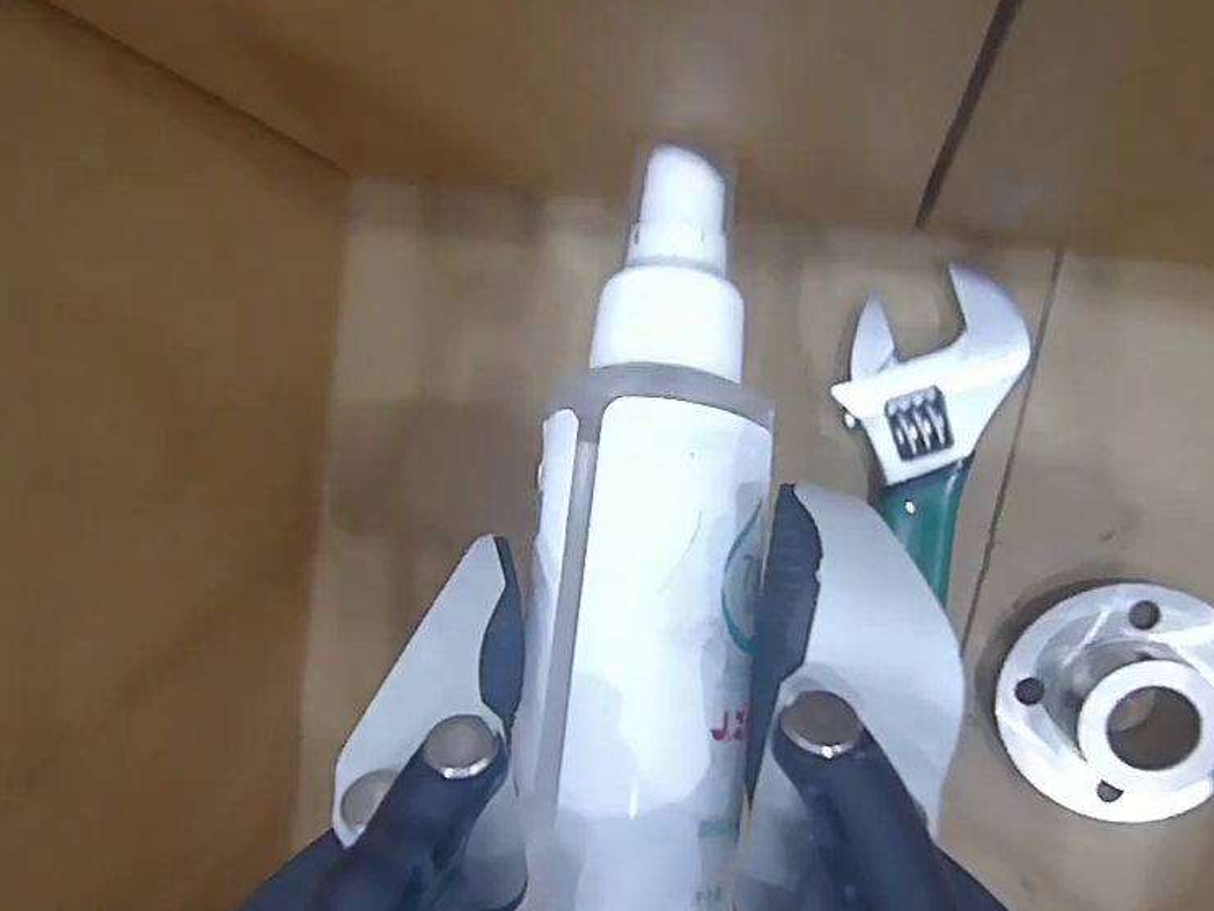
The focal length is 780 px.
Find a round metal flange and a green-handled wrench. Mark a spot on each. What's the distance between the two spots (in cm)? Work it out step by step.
Round metal flange: at (1131, 726), depth: about 18.0 cm
Green-handled wrench: at (921, 414), depth: about 17.8 cm
Gap across the image: about 9.0 cm
Depth gap = 18.0 - 17.8 = 0.2 cm
Distance = sqrt(gap across the image^2 + depth gap^2) = sqrt(9.0^2 + 0.2^2) = 9.0 cm
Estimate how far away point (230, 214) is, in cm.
17.5
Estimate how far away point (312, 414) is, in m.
0.21
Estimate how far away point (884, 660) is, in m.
0.10
